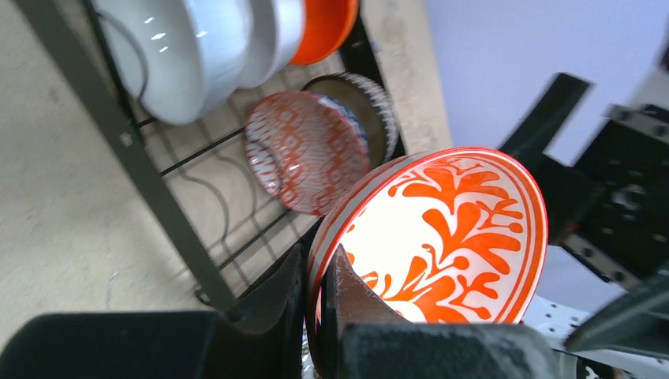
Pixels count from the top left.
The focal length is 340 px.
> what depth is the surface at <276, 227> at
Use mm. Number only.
352
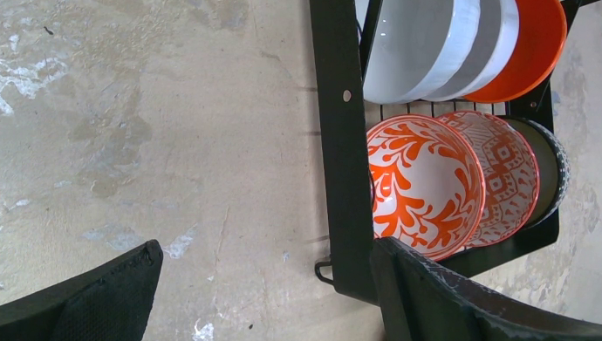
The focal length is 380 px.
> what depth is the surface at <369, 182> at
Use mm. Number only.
257
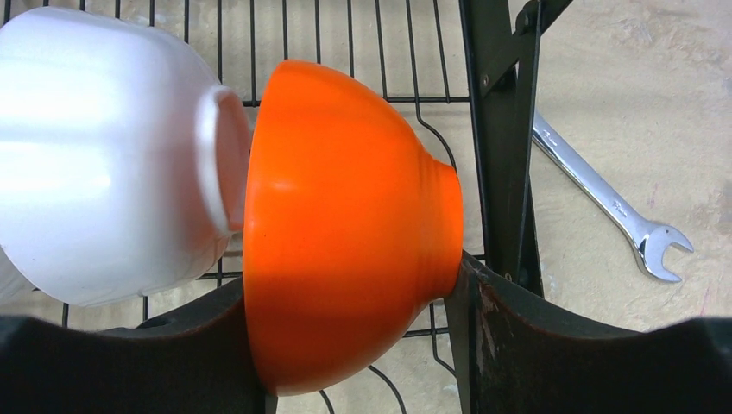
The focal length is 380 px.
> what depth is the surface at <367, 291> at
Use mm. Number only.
91
